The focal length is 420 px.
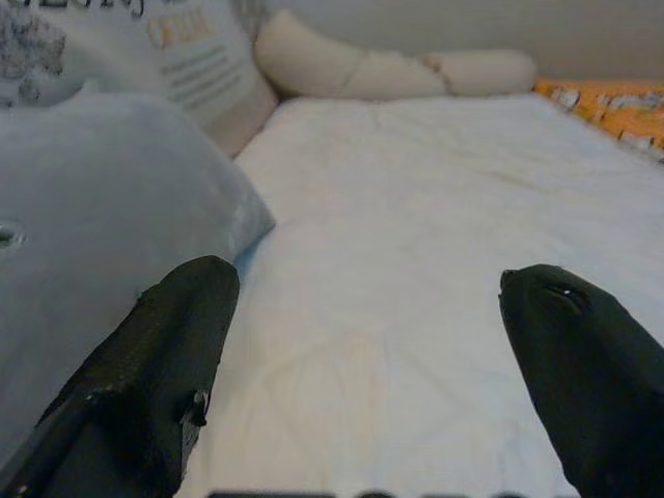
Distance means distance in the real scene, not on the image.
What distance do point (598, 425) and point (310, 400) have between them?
26.7 cm

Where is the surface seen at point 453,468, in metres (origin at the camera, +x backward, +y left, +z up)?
(-0.271, -0.076, -0.138)

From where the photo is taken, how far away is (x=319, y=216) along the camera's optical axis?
1.851ft

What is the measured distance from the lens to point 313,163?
0.735 metres

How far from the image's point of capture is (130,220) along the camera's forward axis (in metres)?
0.294

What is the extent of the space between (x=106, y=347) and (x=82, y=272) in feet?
0.715

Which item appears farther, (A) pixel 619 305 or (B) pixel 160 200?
(B) pixel 160 200

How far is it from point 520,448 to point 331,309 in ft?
0.623

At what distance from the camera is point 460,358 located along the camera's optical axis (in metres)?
0.348

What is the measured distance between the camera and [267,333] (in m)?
0.377

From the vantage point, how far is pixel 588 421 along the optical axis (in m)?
0.071

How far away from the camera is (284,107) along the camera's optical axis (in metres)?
1.052

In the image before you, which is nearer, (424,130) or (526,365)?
(526,365)

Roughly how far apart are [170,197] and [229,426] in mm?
180

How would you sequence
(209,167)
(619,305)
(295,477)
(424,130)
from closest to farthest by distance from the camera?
(619,305)
(295,477)
(209,167)
(424,130)

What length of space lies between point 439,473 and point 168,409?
0.251 metres

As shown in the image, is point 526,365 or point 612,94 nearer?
point 526,365

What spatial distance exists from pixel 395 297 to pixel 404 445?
0.519 ft

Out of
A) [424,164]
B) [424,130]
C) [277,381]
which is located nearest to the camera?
[277,381]

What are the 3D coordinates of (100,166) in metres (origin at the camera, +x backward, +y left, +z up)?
(-0.301, 0.166, 0.060)

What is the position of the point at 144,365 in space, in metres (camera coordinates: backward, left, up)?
(-0.062, 0.028, -0.017)

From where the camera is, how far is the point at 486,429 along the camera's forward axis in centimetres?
29.4

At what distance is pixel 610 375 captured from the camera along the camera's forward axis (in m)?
0.066
